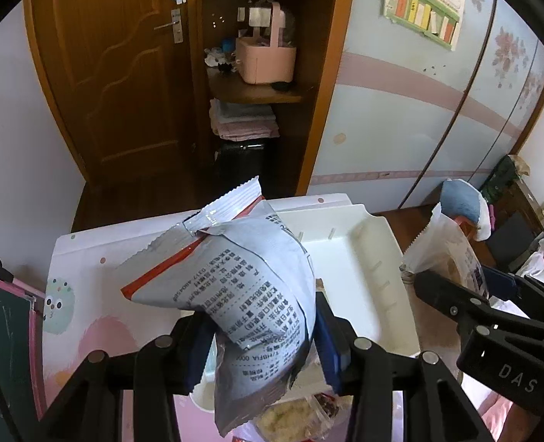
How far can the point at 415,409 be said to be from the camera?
42 millimetres

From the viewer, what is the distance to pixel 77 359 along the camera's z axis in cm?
24.0

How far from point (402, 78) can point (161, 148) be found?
4.399ft

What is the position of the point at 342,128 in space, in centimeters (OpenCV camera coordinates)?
(25.9, -34.1, 79.8)

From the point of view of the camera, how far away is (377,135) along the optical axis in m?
0.861

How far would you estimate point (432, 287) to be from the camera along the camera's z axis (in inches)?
4.47

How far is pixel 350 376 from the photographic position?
5.9cm

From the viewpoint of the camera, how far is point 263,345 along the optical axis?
0.250 ft

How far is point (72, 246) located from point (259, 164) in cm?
91.2

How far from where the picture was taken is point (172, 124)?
1.235 meters

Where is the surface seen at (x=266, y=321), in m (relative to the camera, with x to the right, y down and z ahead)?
(-0.002, 0.034, 0.076)

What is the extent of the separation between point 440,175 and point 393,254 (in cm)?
131.0

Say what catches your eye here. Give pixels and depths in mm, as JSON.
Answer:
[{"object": "pink patterned cover", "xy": [81, 285], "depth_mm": 319}, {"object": "white tray", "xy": [362, 255], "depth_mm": 407}, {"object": "grey-white snack bag", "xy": [254, 285], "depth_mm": 80}]

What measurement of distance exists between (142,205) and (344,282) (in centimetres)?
126.8

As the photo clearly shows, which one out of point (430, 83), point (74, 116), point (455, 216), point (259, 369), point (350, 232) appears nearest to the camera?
point (259, 369)

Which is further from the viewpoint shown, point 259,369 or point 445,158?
point 445,158

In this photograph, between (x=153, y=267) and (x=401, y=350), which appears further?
(x=401, y=350)

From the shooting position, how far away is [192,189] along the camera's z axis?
136.4 centimetres
